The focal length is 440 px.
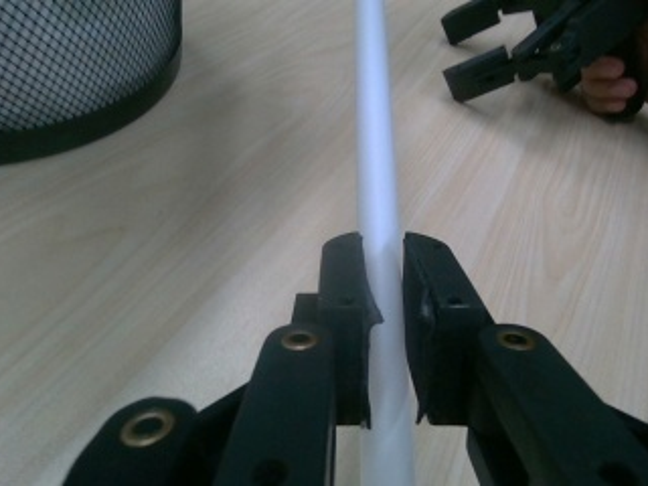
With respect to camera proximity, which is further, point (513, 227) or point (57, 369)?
point (513, 227)

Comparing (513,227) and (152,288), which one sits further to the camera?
(513,227)

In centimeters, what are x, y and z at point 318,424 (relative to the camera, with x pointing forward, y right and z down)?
(5.5, -0.1, 2.3)

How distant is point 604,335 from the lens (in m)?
0.193

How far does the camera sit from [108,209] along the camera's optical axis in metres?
0.186

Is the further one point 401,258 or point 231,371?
point 231,371

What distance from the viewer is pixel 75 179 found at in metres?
0.193

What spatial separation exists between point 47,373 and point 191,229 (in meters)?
0.073

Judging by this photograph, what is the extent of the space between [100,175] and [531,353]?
0.190m

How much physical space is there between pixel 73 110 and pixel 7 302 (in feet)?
0.283

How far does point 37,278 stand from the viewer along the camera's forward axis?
6.37 inches

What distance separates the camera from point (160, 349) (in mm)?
154

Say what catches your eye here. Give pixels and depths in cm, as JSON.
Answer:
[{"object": "white tube", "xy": [377, 152], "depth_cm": 13.4}]

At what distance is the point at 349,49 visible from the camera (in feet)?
1.020

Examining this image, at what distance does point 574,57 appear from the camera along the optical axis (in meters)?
0.240

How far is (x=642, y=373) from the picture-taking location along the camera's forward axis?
0.600 feet

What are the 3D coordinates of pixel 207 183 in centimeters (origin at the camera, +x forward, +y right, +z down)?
(20.6, -5.4, -2.8)

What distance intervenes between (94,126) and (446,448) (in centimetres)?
20.0
